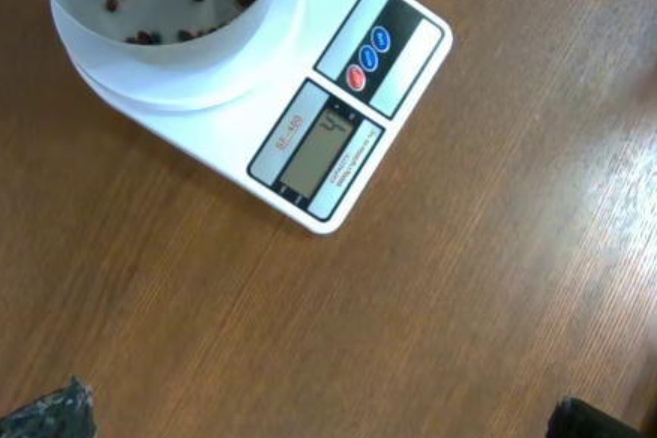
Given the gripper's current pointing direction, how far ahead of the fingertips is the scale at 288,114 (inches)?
8.5 inches.

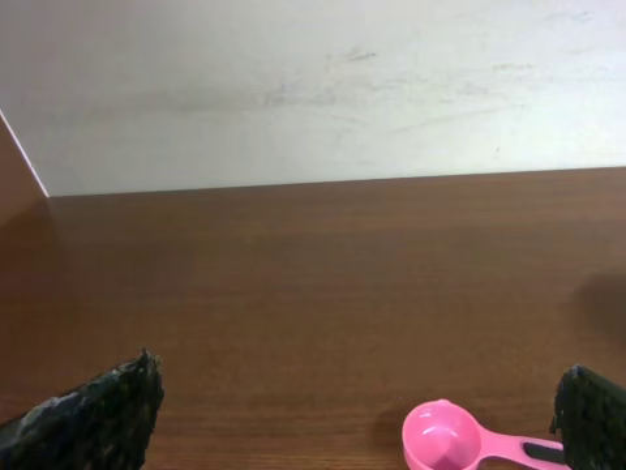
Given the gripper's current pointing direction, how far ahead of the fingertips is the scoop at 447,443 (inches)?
4.0 inches.

